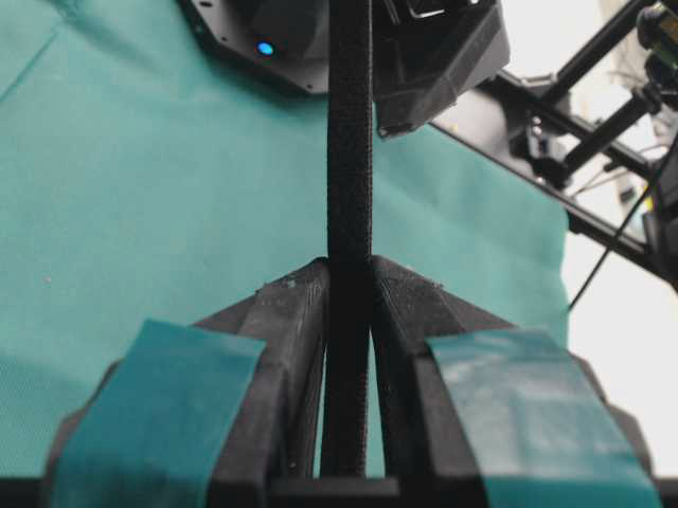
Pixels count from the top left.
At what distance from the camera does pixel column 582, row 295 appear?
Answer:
The depth is 0.684 m.
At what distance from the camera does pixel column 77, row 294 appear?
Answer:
The depth is 0.398 m.
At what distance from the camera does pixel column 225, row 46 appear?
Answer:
The depth is 0.559 m.
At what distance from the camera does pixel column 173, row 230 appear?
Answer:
The depth is 0.462 m.
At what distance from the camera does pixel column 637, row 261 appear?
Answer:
The depth is 0.770 m.
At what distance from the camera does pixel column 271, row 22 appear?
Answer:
The depth is 0.576 m.
